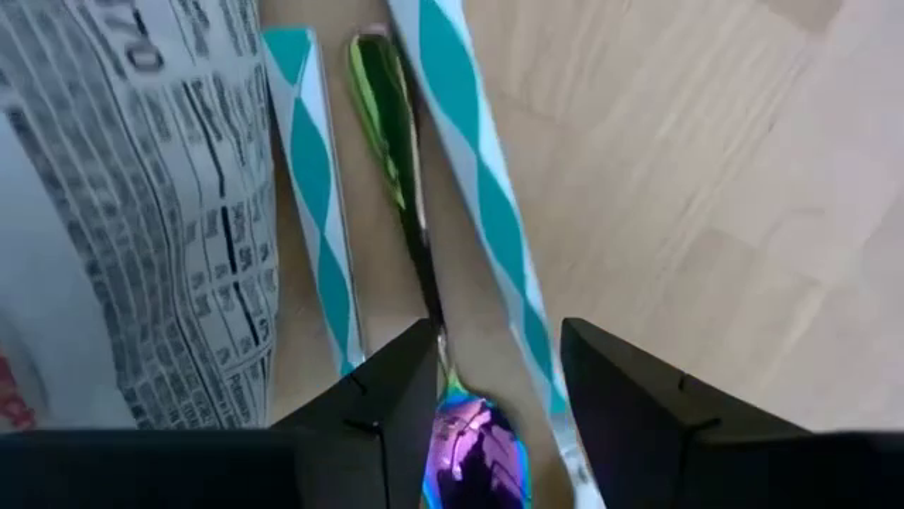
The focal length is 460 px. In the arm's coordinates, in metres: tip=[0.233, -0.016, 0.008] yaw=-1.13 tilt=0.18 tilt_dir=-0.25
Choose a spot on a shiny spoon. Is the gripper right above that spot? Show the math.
Shiny spoon: pixel (411, 212)
Where the gripper would land: (488, 316)
Error right in the picture ≈ -0.020 m
Error up in the picture ≈ 0.028 m
Picture right, in the arm's axes = (cos(yaw), sin(yaw)) = (cos(-1.13), sin(-1.13)) = (0.427, -0.904)
Picture up, in the arm's axes = (-sin(yaw), cos(yaw)) = (0.904, 0.427)
Move = error right · picture right + error up · picture up = -0.020 · (0.427, -0.904) + 0.028 · (0.904, 0.427) = (0.017, 0.030) m
Target = tip + move = (0.233, -0.016) + (0.017, 0.030) = (0.250, 0.014) m
Distance to move = √(0.017² + 0.030²) = 0.034 m
Lined up (within 0.02 m)? 0.034 ≥ 0.02, so no
